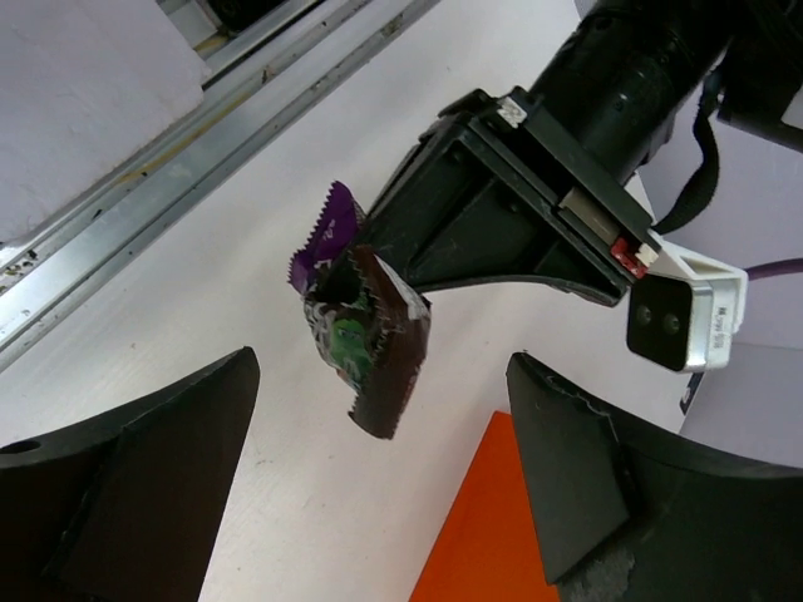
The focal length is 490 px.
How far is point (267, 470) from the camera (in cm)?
34.8
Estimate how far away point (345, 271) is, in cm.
19.1
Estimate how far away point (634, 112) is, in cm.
18.9
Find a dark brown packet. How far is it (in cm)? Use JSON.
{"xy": [380, 404], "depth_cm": 14.2}
